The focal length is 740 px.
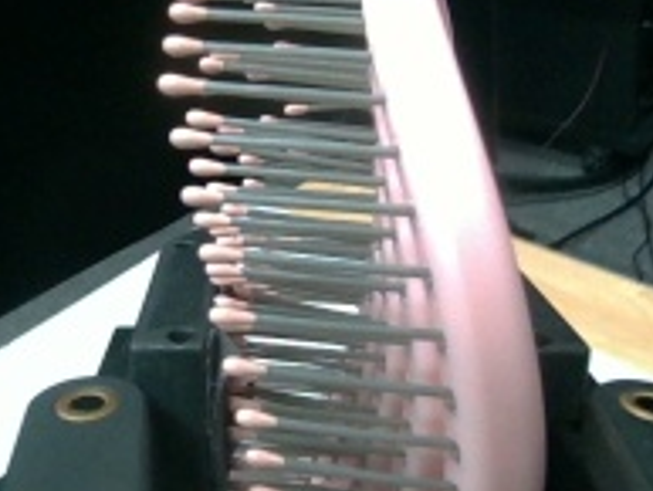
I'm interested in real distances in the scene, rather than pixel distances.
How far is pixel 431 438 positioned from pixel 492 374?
0.40 inches

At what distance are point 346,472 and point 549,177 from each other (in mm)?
1714

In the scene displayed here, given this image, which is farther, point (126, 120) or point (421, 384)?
point (126, 120)

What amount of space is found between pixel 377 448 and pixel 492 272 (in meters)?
0.02

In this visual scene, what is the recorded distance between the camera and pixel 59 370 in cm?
51.0

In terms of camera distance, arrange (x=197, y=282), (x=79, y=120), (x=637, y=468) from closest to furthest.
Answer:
1. (x=637, y=468)
2. (x=197, y=282)
3. (x=79, y=120)

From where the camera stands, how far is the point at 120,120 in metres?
1.36

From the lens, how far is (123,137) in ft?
4.54

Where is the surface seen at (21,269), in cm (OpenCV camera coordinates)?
(-57.4, 4.5, 133.4)

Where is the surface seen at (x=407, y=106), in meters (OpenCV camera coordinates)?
(0.008, -0.013, 0.073)

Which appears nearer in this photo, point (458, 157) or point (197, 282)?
point (458, 157)

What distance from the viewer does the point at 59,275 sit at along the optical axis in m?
1.40

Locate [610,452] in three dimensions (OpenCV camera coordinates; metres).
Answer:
(0.025, 0.019, 0.068)

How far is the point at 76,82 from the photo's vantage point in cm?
127.1

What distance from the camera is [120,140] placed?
4.523 ft

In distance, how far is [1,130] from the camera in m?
1.20

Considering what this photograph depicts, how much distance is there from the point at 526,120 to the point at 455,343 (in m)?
1.70

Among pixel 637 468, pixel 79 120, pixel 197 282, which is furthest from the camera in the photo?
pixel 79 120

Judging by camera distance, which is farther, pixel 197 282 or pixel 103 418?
pixel 197 282

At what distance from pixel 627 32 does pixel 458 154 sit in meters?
1.56

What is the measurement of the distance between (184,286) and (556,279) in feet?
1.64

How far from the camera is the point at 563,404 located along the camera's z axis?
0.259 feet

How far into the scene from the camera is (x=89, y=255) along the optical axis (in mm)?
1432
